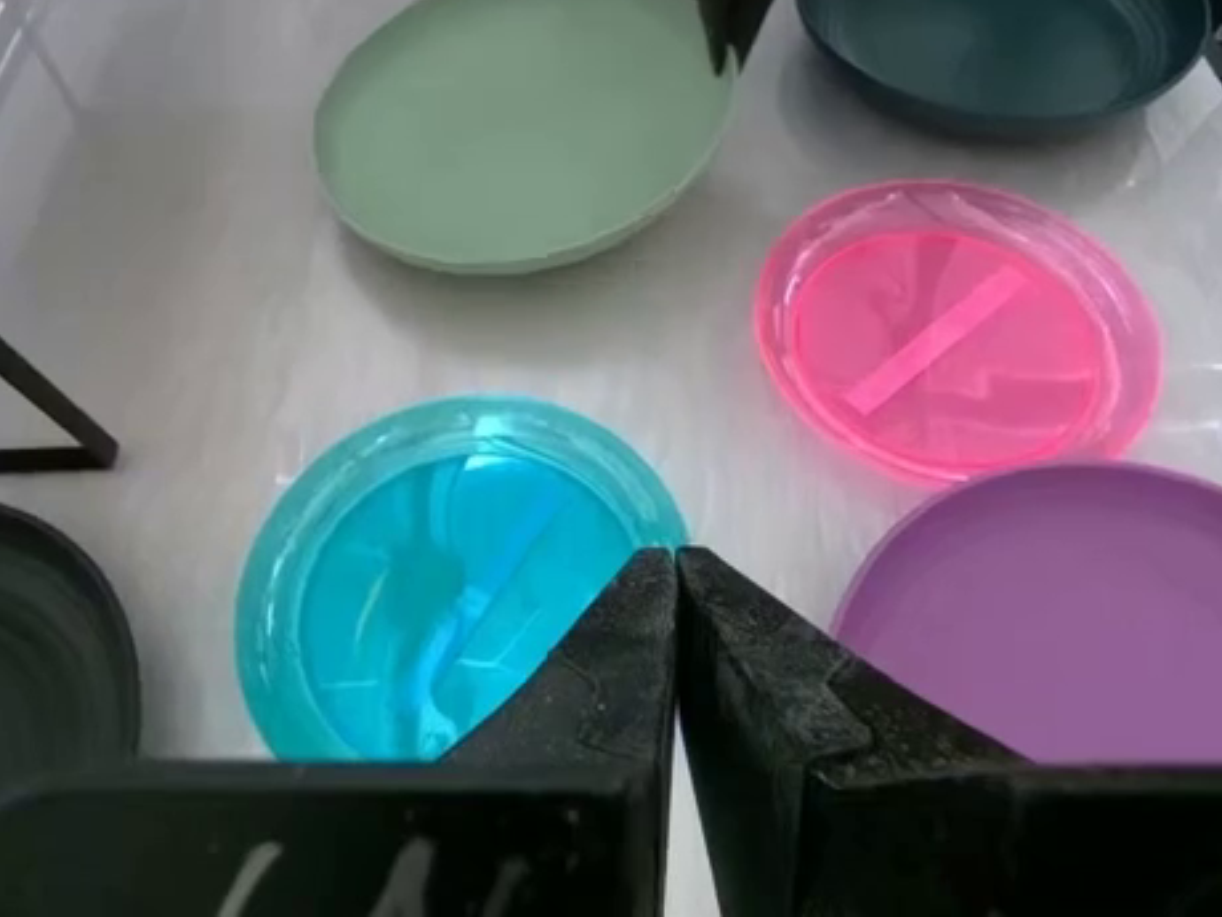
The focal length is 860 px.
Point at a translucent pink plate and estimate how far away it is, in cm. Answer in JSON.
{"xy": [957, 341], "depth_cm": 35.4}
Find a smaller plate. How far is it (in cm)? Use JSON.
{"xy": [458, 527], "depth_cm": 31.8}
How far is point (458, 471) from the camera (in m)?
0.329
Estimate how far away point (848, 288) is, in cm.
37.0
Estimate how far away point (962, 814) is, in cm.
3.7
